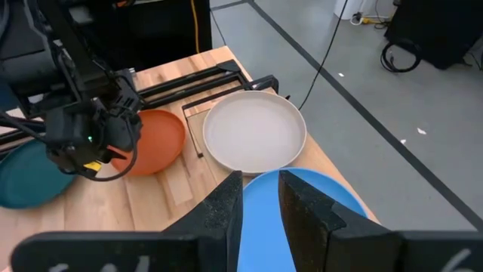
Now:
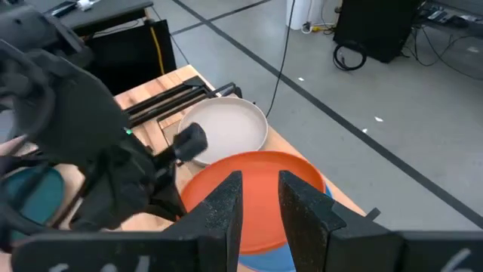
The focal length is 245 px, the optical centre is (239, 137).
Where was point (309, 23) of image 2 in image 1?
[360, 14]
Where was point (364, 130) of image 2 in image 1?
[403, 141]
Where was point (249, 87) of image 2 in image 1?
[286, 78]
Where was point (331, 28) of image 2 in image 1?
[384, 22]
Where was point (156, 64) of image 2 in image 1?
[192, 41]
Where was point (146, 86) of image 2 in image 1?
[177, 64]
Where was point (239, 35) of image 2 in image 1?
[282, 19]
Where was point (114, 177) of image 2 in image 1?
moved
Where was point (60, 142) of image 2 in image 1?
moved
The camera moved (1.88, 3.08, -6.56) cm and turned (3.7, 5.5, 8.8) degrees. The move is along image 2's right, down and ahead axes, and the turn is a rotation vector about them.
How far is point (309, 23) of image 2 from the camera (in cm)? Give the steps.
Same point in image 1: (360, 14)
Lens distortion: small
Corrected for the turn = (360, 14) rotated by (-3.7, -5.5, -8.8) degrees = (312, 23)
Disparity in x = 312 - 309 = 3 px, too small to triangulate
Depth by eye ≈ 278.3 cm
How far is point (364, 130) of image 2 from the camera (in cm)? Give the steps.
Same point in image 1: (403, 141)
Lens distortion: small
Corrected for the turn = (403, 141) rotated by (-3.7, -5.5, -8.8) degrees = (371, 134)
Disparity in x = 371 - 364 = 7 px, too small to triangulate
Depth by eye ≈ 181.8 cm
